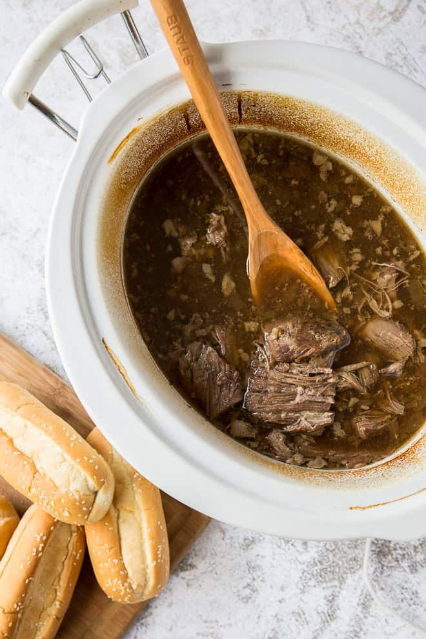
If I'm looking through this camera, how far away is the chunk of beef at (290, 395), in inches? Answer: 24.8 in
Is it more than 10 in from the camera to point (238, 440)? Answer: yes
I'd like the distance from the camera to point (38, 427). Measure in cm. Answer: 64.3 cm
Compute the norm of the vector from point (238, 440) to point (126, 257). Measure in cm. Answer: 16.2 cm
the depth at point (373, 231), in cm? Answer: 64.8 cm
